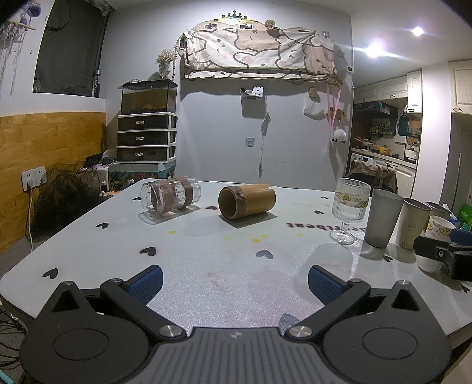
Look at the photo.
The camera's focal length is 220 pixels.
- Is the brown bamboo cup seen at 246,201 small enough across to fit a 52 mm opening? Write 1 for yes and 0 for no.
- 0
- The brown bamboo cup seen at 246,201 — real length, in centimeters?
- 13.5 cm
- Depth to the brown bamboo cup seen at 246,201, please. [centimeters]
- 46.4 cm
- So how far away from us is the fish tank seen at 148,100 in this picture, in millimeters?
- 1068 mm
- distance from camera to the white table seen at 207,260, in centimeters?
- 33.6 cm
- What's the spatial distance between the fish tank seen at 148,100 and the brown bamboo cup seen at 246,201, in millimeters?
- 1016 mm
